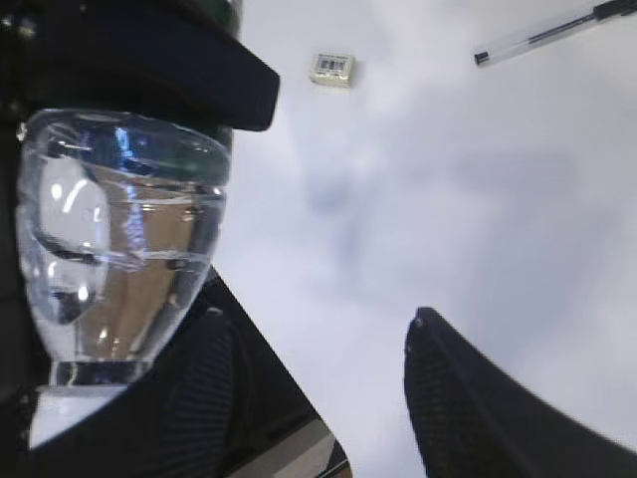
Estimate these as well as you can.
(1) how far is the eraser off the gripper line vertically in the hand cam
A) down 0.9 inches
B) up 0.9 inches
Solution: B
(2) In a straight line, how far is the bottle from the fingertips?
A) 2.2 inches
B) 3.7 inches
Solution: A
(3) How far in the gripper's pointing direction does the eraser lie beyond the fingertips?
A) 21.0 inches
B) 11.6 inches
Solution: B
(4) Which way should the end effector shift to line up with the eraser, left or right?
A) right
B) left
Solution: A
